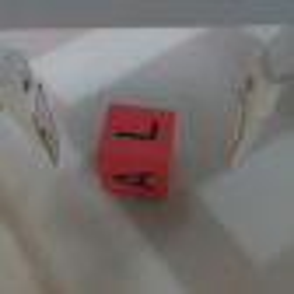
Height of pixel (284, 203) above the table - 0 centimeters.
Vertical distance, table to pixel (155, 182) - 2 centimeters.
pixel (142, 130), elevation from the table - 4 centimeters.
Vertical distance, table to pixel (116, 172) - 2 centimeters.
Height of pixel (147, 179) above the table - 2 centimeters.
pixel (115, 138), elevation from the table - 4 centimeters.
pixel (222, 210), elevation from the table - 0 centimeters.
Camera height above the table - 18 centimeters.
